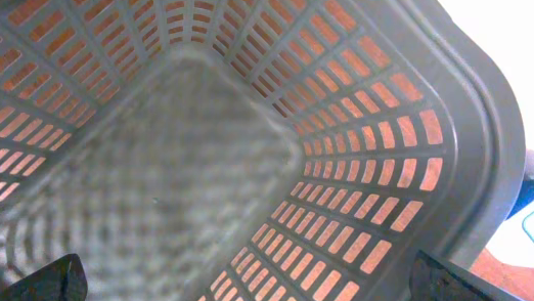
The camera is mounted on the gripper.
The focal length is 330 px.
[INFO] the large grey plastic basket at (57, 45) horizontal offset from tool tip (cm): 14 left
